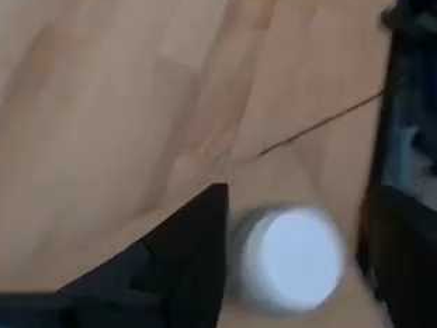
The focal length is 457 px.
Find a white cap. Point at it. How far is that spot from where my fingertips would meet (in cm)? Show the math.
Where the fingertips would meet: pixel (302, 207), depth ≈ 11.0 cm
White cap: pixel (288, 258), depth ≈ 23.0 cm
Ahead = object depth - fingertip depth = 23.0 - 11.0 = 12.0 cm
Right of the fingertips ≈ 0.4 cm
Down from the fingertips ≈ 4.7 cm
Total distance = sqrt(ahead^2 + right^2 + down^2) = sqrt(12.0^2 + 0.4^2 + 4.7^2) = 12.9 cm
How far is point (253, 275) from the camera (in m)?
0.226
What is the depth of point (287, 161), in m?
0.383
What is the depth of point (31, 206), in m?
0.327
